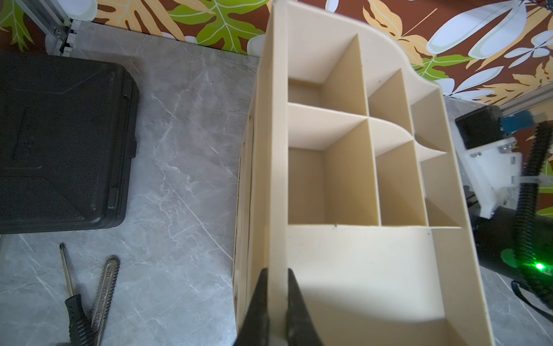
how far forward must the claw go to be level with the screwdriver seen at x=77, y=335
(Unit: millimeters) around 69 millimeters
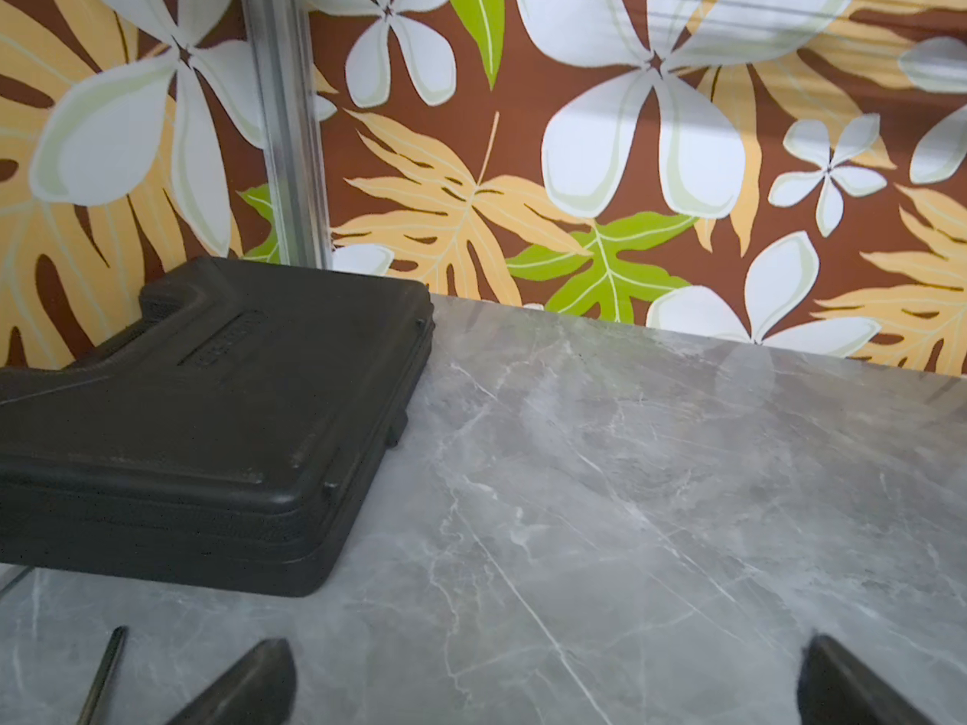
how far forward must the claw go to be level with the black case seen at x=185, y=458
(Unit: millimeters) around 120 millimeters
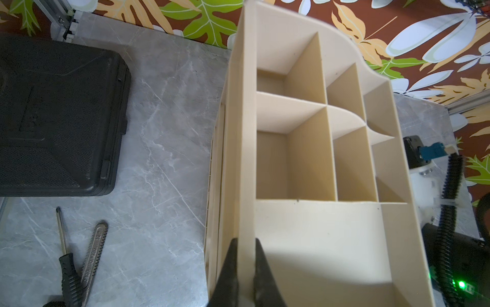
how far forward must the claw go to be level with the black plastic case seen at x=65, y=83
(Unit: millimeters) around 222 millimeters
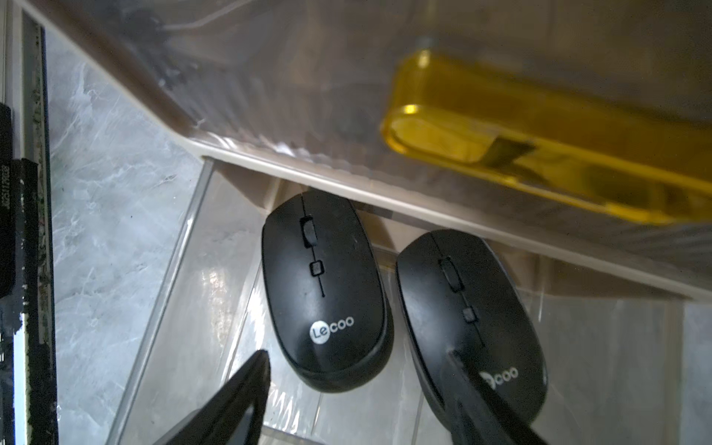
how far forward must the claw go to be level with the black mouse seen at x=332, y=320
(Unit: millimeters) around 21 millimeters
